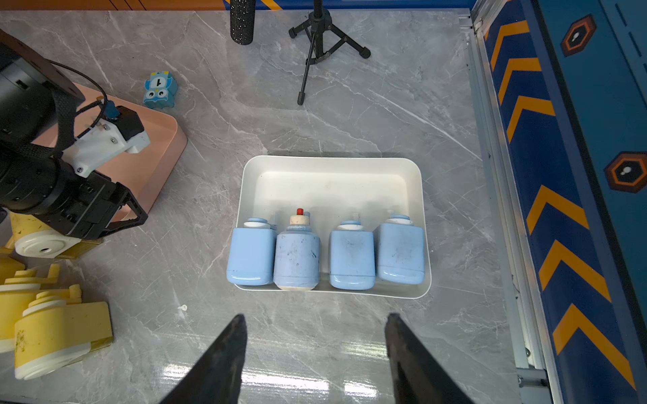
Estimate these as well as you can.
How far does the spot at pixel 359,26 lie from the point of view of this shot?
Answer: 48.8 centimeters.
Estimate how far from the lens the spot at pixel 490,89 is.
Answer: 47.8 centimeters.
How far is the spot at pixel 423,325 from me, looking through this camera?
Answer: 31.8 centimeters.
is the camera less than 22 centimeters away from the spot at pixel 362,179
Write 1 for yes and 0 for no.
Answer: 0
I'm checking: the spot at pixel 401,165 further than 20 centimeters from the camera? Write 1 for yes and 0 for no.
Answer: 1
